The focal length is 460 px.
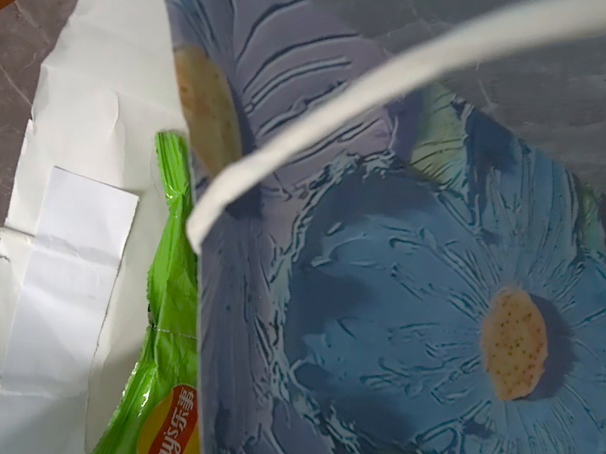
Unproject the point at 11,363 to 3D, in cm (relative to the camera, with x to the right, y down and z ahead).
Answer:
(-13.7, 6.0, 19.0)

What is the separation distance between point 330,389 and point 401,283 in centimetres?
4.3

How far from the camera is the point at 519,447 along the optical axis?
0.614 feet

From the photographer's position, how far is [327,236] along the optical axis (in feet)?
0.46

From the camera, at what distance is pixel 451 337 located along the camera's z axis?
0.551ft

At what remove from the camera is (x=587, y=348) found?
0.26 m

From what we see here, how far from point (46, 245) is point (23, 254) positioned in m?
0.01

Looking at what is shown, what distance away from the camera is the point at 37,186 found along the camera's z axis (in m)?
0.19

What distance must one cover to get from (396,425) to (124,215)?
15.2 cm

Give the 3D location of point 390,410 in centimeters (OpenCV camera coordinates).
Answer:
(2.5, 5.3, 14.5)

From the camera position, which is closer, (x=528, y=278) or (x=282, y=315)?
(x=282, y=315)

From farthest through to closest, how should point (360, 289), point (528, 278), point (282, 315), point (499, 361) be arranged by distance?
point (528, 278) > point (499, 361) > point (360, 289) > point (282, 315)

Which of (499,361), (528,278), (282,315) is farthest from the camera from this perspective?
(528,278)

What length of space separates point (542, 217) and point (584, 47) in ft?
0.59

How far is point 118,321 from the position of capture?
21.8cm

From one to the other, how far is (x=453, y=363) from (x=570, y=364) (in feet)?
0.33

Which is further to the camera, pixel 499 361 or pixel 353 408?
pixel 499 361

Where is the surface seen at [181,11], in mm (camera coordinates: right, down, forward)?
(-28, -45, 101)

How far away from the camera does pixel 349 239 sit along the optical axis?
5.73 inches

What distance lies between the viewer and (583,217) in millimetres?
263

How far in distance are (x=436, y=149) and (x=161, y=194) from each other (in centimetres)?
12.8

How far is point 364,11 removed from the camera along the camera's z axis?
0.41m

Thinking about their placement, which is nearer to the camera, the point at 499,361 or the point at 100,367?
the point at 499,361
